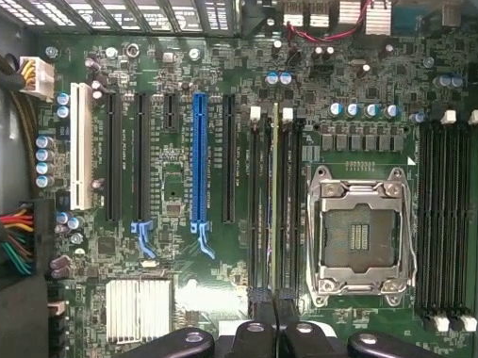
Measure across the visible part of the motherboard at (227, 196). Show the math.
Physical size ≈ 30.7 cm
Opposite edges: (56, 200), (477, 191)
Apparent size = √((477 - 56)² + (200 - 191)²) = 421 px
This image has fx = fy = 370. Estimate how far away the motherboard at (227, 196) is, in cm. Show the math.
Depth = focal length · physical size / apparent size = 370 · 30.7 / 421 = 27.0 cm
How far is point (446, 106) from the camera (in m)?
0.274
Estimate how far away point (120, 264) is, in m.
0.268
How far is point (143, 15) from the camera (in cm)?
23.5
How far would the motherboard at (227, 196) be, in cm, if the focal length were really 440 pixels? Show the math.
Depth = focal length · physical size / apparent size = 440 · 30.7 / 421 = 32.1 cm
